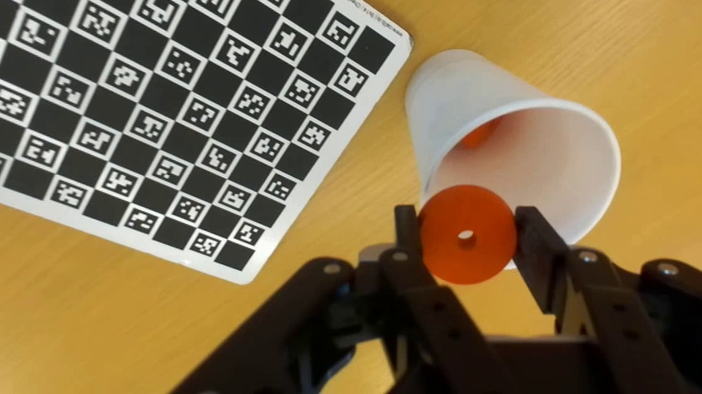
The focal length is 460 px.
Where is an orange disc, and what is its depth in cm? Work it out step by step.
Pixel: (467, 222)
Edge pixels: (462, 185), (474, 283)
Size in the image = sqrt((474 - 462)^2 + (283 - 185)^2) = 99 px
True size: about 3.5 cm
Distance = focal length * true size / size in the image = 460 * 3.5 / 99 = 16.3 cm
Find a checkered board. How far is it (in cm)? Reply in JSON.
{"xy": [193, 65], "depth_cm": 23.6}
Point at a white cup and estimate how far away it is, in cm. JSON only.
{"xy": [547, 160], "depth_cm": 23.3}
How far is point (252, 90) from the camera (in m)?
0.25
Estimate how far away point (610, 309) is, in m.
0.10
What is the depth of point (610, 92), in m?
0.30
